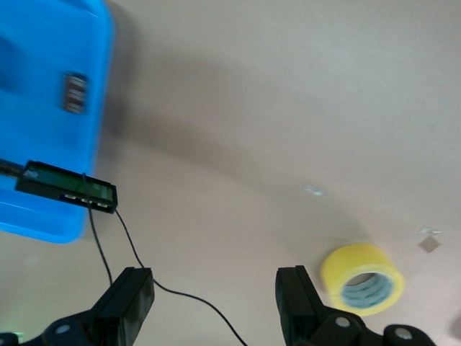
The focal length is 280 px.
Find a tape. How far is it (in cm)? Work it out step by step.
Position in the image: (365, 298)
Edges: (347, 246), (378, 312)
Span in the image = √((378 - 347)² + (312 - 246)²) = 73 px
Actual span ≈ 11.3 cm
Distance = focal length · actual span / span in the image = 280 · 11.3 / 73 = 43.3 cm
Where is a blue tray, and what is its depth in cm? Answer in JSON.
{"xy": [53, 40], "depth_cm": 32.0}
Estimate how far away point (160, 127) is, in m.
0.366
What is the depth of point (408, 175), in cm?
40.0
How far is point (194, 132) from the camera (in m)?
0.371
